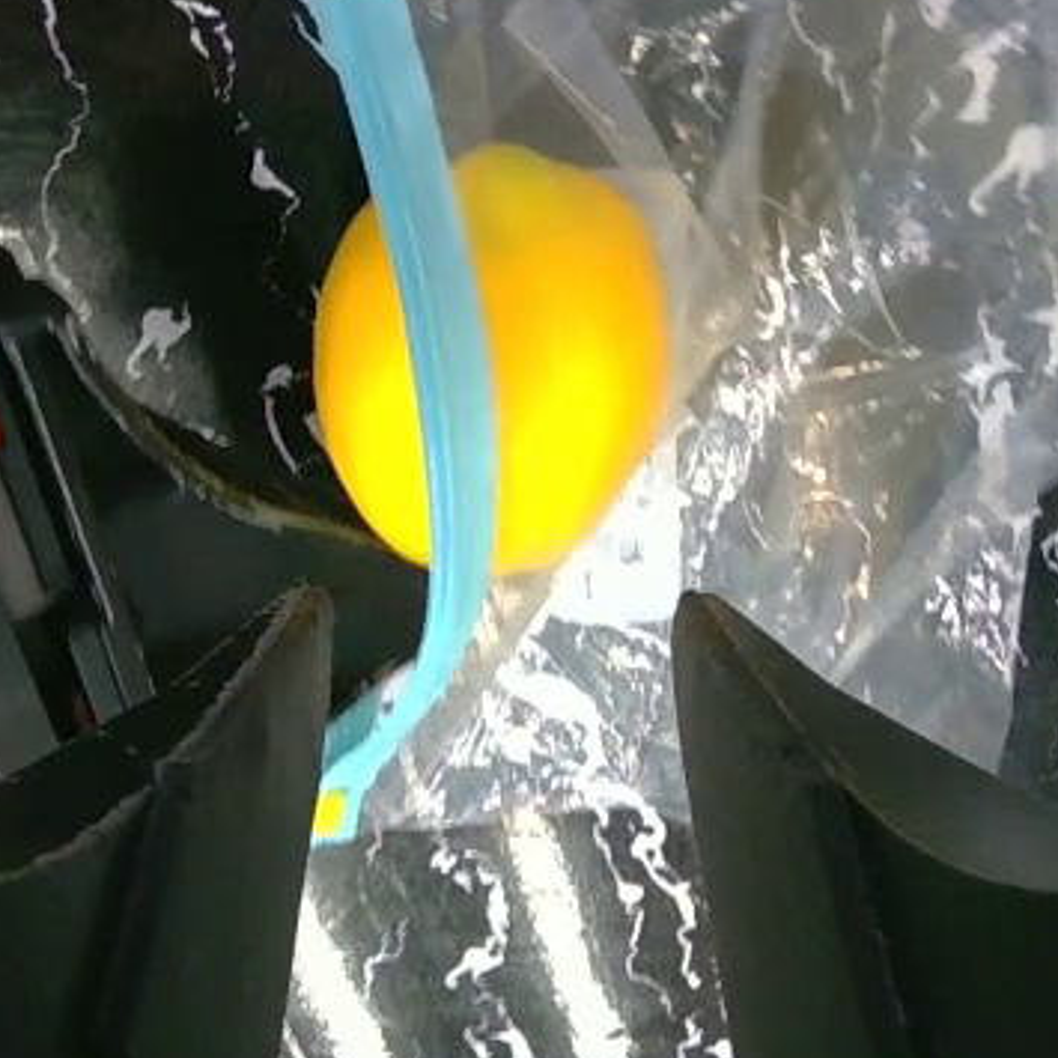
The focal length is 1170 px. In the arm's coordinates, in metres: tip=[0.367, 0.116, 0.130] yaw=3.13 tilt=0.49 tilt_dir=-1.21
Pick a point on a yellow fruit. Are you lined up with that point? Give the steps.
Yellow fruit: at (570, 275)
Spot straight below the gripper: (563, 451)
Offset right in the image ≈ 0.000 m
Offset up in the image ≈ 0.028 m
Image right, in the arm's axes = (cos(yaw), sin(yaw)) = (cos(3.13), sin(3.13)) = (-1.000, 0.012)
Image up, in the arm's axes = (-sin(yaw), cos(yaw)) = (-0.012, -1.000)
Move = offset right × image right + offset up × image up = 0.000 × (-1.000, 0.012) + 0.028 × (-0.012, -1.000) = (0.000, -0.028) m
Target = tip + move = (0.367, 0.116) + (0.000, -0.028) = (0.367, 0.088) m
Length of the move = √(0.000² + (-0.028)²) = 0.028 m
Lined up (within 0.02 m)? 0.028 ≥ 0.02, so no
